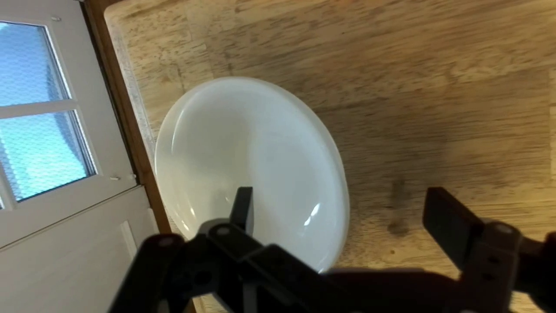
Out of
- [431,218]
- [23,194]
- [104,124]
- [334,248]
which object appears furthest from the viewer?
[104,124]

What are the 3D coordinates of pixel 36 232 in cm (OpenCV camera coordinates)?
(-81.5, 24.7, 106.7)

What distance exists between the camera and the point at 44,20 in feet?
3.883

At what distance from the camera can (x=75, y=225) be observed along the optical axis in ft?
3.884

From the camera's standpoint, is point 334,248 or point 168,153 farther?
point 168,153

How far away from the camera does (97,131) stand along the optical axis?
52.53 inches

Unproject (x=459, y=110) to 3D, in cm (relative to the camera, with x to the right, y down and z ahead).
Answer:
(10.7, -2.9, 19.0)

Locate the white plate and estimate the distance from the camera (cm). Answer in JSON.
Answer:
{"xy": [260, 143], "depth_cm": 22.5}

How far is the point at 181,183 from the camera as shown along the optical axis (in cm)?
23.0

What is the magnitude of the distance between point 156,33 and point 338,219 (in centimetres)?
18.9

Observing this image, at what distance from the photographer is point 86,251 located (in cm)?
121.5

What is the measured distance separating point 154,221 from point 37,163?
557 millimetres

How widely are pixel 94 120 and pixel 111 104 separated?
0.391 feet

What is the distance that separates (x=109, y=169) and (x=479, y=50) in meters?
1.451

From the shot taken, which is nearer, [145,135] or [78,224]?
[145,135]

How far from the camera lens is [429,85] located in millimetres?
191

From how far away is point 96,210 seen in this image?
126.7 cm

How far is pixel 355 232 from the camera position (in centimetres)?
23.3
